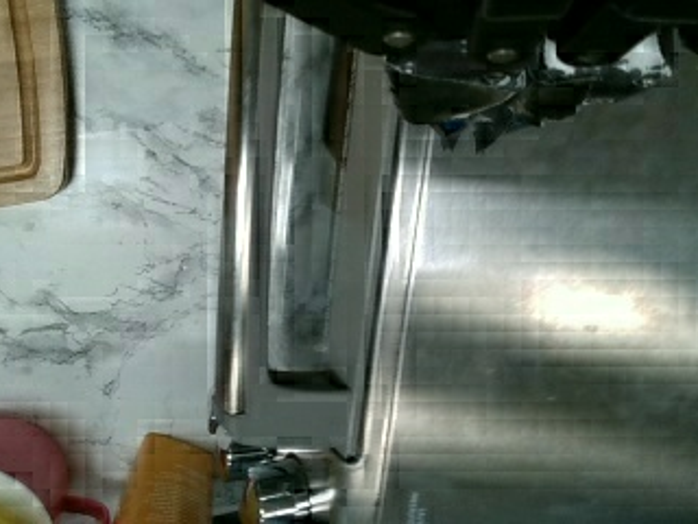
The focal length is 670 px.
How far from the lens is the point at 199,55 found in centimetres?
43.2

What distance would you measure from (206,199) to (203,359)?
115 millimetres

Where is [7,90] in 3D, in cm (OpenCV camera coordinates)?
(-20.2, -10.1, 39.8)

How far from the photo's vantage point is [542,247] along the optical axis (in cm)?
28.1

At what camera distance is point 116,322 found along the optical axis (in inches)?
18.26

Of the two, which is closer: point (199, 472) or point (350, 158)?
point (350, 158)

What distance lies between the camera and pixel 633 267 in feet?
0.954

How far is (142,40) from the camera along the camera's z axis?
1.390 ft

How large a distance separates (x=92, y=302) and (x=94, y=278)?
17 millimetres

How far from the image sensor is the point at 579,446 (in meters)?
0.307

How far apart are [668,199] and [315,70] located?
0.202m

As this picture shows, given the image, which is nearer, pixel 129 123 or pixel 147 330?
pixel 129 123

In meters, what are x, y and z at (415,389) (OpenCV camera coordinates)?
(0.028, 0.055, 0.288)

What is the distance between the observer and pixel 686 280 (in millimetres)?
297

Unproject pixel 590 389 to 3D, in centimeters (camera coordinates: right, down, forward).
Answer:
(10.7, 5.7, 30.2)

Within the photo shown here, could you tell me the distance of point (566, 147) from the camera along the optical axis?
0.273 m

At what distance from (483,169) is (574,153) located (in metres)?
0.039

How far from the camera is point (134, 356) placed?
472 mm

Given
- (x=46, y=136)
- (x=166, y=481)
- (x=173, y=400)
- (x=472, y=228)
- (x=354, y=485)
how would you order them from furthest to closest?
(x=173, y=400) → (x=166, y=481) → (x=46, y=136) → (x=354, y=485) → (x=472, y=228)

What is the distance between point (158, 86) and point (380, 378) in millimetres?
257

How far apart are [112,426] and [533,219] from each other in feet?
1.136

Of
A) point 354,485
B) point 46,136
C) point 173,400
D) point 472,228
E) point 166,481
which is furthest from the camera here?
point 173,400

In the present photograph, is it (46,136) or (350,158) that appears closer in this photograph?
(350,158)
